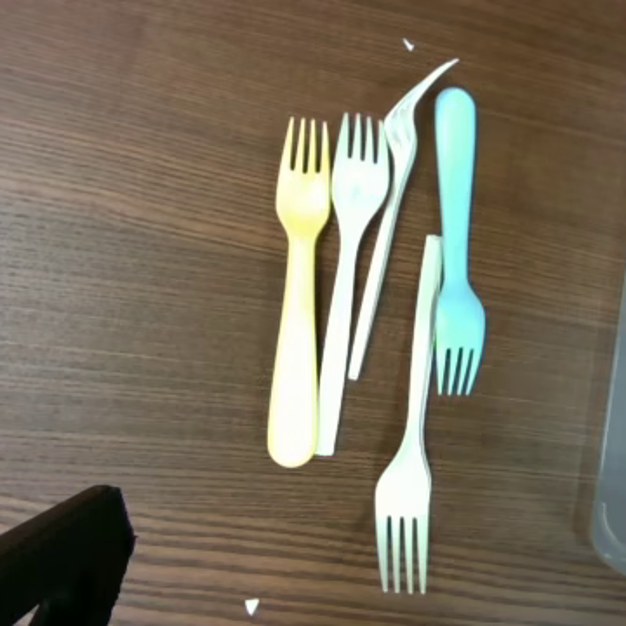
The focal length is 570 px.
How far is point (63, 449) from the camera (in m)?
0.233
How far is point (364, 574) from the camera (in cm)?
25.9
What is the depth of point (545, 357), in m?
0.296
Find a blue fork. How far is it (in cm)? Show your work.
Pixel: (461, 319)
Edges: (459, 89), (459, 393)
Size in the image = 393 − 89 = 304 px
True size ≈ 15.7 cm
Depth = focal length × true size ÷ size in the image = 570 × 15.7 ÷ 304 = 29.4 cm
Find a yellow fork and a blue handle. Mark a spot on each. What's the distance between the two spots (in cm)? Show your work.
Yellow fork: at (303, 174), depth ≈ 27.0 cm
Blue handle: at (454, 101), depth ≈ 29.2 cm
Offset in the image plane ≈ 8.6 cm
Depth offset = 29.2 − 27.0 = 2.2 cm
Straight-line distance = √(offset in the image plane² + depth offset²) = √(8.6² + 2.2²) = 8.9 cm
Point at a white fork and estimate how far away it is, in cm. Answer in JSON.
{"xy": [404, 487], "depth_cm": 26.3}
